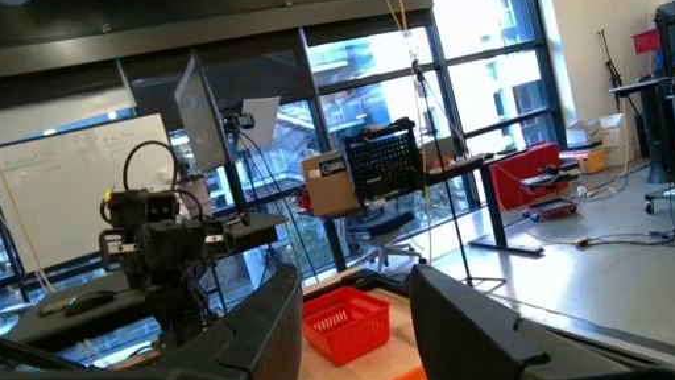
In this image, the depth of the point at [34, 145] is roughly 2.952 meters.
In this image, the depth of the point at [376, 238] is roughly 3.723 meters.
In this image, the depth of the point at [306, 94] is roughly 4.032 meters.
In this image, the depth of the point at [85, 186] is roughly 3.061 meters.
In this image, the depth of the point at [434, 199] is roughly 4.154 meters.
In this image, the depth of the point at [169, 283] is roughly 0.696 meters.
